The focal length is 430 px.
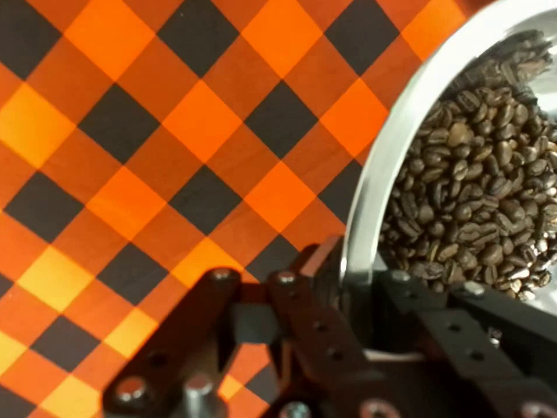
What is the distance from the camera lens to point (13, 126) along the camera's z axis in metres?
0.27

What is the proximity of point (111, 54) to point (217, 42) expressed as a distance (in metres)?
0.07

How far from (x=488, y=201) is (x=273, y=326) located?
0.13 m

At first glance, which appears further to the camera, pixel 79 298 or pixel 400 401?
pixel 79 298

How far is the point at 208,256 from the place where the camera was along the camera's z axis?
32.8 cm

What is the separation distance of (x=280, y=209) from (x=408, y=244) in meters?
0.14

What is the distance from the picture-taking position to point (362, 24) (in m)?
0.29

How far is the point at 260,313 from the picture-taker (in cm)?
11.2

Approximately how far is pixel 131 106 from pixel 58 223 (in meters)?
0.10

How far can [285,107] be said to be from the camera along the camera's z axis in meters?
0.30

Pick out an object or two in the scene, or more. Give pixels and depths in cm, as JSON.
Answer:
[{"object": "silver bowl", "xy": [386, 151], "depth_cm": 13.1}]

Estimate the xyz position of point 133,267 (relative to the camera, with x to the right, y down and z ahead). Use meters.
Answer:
(-0.110, 0.044, 0.320)

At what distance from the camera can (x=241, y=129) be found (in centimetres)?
30.1

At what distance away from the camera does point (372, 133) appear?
1.048ft

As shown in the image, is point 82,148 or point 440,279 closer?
point 440,279

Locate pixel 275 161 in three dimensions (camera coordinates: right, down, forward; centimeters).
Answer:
(-0.3, -3.5, 31.3)

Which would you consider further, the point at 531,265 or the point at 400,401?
the point at 531,265

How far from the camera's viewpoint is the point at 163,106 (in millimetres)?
286
